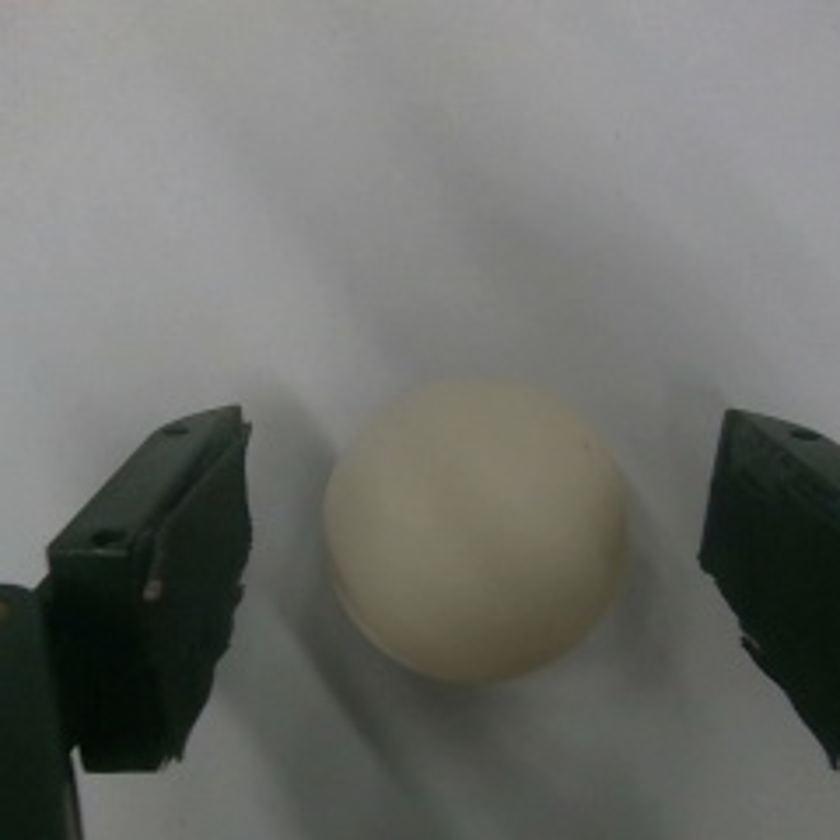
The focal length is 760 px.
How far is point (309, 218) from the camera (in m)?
0.131
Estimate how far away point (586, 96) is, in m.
0.138
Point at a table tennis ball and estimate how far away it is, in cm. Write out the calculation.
Location: (477, 488)
Edges: (327, 532), (624, 532)
Apparent span = 624 - 327 = 297 px
True span ~ 3.8 cm
Depth = focal length * true span / apparent span = 760 * 3.8 / 297 = 9.7 cm
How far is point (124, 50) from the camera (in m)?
0.132
